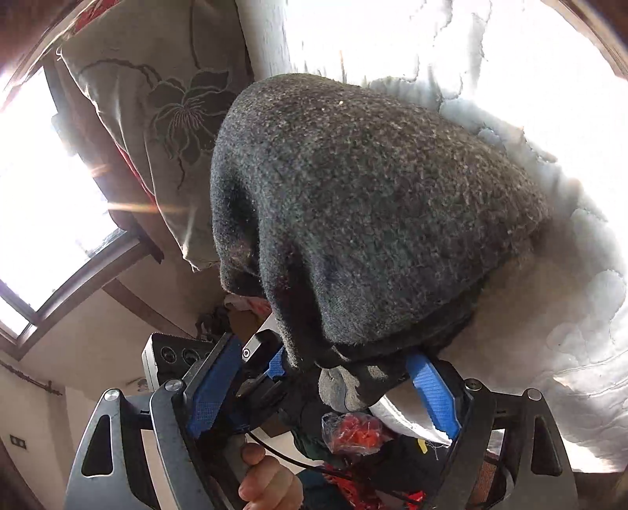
The surface at [164, 395] lies at roughly 2.4 in from the camera.
The surface at [216, 326] lies at roughly 44.7 in from the camera.
The image puts the surface at [422, 370] at a depth of 3.5 in.
Weighing the surface at [265, 467] against the surface at [424, 380] for camera distance, the nearer is the surface at [424, 380].
